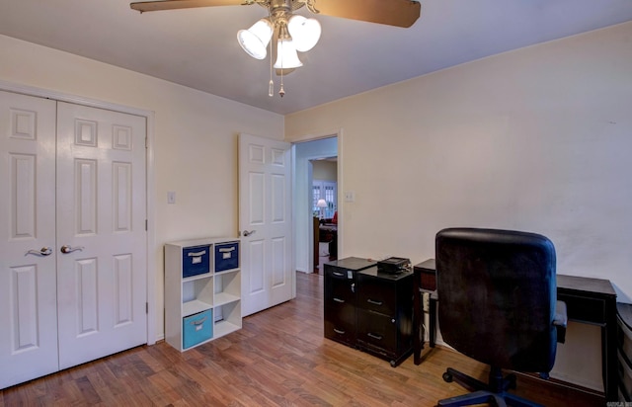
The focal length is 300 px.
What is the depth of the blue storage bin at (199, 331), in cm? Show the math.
Opposite edges: (212, 309), (183, 349)
Physical span ~ 44.2 cm
Span in pixels = sqrt((212 - 183)**2 + (349 - 309)**2) = 49 px
Depth = focal length * physical span / span in pixels = 300 * 44.2 / 49 = 270.6 cm
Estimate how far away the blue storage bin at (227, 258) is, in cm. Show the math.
Opposite edges: (226, 242), (226, 270)
Physical span ~ 27.5 cm
Span in pixels = 270 - 242 = 28 px
Depth = focal length * physical span / span in pixels = 300 * 27.5 / 28 = 294.6 cm
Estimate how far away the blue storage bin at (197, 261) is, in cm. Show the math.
Opposite edges: (196, 245), (196, 275)
Physical span ~ 26.8 cm
Span in pixels = 275 - 245 = 30 px
Depth = focal length * physical span / span in pixels = 300 * 26.8 / 30 = 268.0 cm
